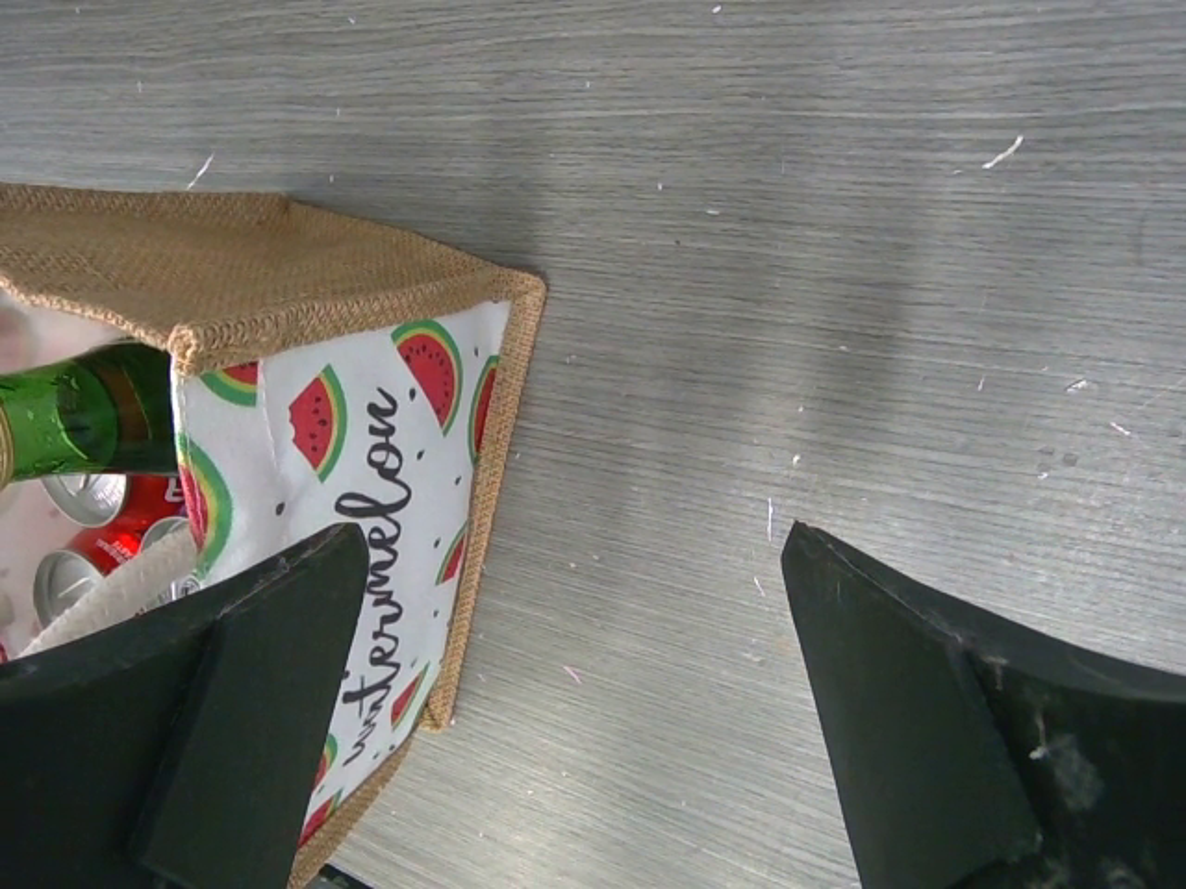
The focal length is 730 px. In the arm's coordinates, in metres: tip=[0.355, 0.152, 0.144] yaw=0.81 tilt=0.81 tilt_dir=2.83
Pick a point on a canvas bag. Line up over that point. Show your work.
Canvas bag: pixel (219, 278)
Where the gripper would land: (728, 448)
Gap right in the picture ≈ -0.125 m
Gap up in the picture ≈ 0.058 m
Picture right, in the arm's axes = (cos(yaw), sin(yaw)) = (cos(0.81), sin(0.81)) = (0.689, 0.724)
Picture up, in the arm's axes = (-sin(yaw), cos(yaw)) = (-0.724, 0.689)
Move = gap right × picture right + gap up × picture up = -0.125 × (0.689, 0.724) + 0.058 × (-0.724, 0.689) = (-0.128, -0.051) m
New position = tip + move = (0.355, 0.152) + (-0.128, -0.051) = (0.227, 0.101) m
Distance to move = √((-0.128)² + (-0.051)²) = 0.138 m
Lined up already (within 0.02 m)? 0.138 ≥ 0.02, so no
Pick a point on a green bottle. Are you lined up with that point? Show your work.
Green bottle: pixel (93, 412)
Where the gripper would land: (728, 448)
Gap right in the picture ≈ -0.131 m
Gap up in the picture ≈ 0.022 m
Picture right, in the arm's axes = (cos(yaw), sin(yaw)) = (cos(0.81), sin(0.81)) = (0.689, 0.724)
Picture up, in the arm's axes = (-sin(yaw), cos(yaw)) = (-0.724, 0.689)
Move = gap right × picture right + gap up × picture up = -0.131 × (0.689, 0.724) + 0.022 × (-0.724, 0.689) = (-0.106, -0.080) m
New position = tip + move = (0.355, 0.152) + (-0.106, -0.080) = (0.249, 0.072) m
Distance to move = √((-0.106)² + (-0.080)²) = 0.133 m
Lined up (within 0.02 m)? 0.133 ≥ 0.02, so no
